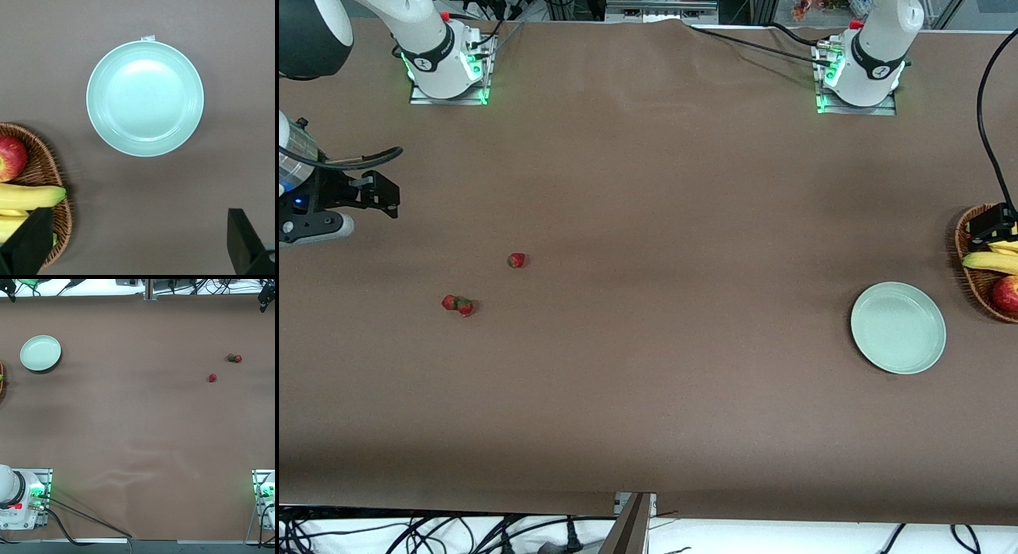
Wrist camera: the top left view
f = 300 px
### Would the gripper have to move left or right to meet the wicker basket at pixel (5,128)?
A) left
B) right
A) left

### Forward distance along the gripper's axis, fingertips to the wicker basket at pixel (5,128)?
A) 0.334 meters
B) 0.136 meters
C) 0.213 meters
A) 0.334 meters

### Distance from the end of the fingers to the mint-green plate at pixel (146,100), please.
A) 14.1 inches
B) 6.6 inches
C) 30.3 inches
A) 14.1 inches

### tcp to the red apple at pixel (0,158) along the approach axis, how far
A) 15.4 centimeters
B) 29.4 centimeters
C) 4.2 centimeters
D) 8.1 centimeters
B) 29.4 centimeters

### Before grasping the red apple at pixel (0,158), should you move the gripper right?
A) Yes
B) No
B) No

